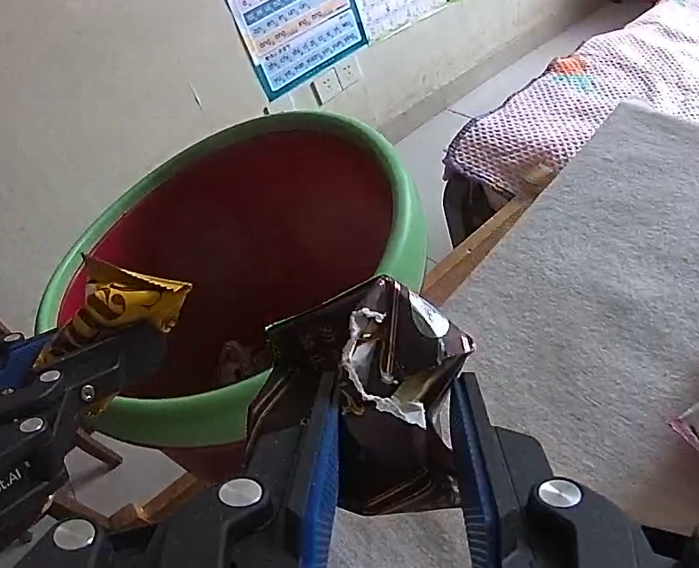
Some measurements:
Tell me the distance from the viewpoint to the surface at [49, 213]. Report lengths in m. Roughly is fine.
1.3
Can you tell how far the surface at [368, 0] is from the camera, in m? Roughly is fine.
1.6
In this picture, how far from the camera is the surface at [613, 176], in m? Roughly is fine.
0.3
